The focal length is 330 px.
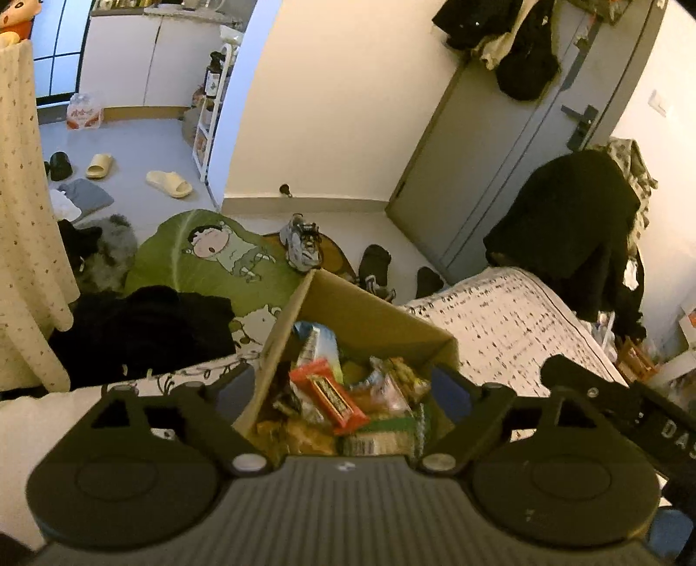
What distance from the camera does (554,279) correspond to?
0.658m

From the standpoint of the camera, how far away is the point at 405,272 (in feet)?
4.451

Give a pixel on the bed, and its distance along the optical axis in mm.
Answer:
[513, 322], 512 mm

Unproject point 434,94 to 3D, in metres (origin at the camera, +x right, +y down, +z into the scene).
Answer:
(0.409, -0.903, 1.254)

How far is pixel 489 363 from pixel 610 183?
540mm

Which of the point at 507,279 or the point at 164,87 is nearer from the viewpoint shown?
the point at 507,279

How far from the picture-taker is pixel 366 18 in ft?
2.755

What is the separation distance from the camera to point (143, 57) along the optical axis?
127.5 centimetres

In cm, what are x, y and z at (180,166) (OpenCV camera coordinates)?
(-76.7, -57.6, 128.7)

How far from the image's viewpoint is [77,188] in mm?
922

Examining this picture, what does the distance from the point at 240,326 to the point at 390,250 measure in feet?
2.667

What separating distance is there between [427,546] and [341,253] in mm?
1238

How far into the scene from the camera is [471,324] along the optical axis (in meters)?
0.462

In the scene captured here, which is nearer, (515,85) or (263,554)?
(263,554)

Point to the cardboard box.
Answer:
(374,320)

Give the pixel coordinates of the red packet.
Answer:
(327,394)

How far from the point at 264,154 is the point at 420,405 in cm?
109.8

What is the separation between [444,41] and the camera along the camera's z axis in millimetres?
1041

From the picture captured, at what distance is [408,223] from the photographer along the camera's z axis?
1600 mm

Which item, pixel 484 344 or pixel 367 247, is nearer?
pixel 484 344
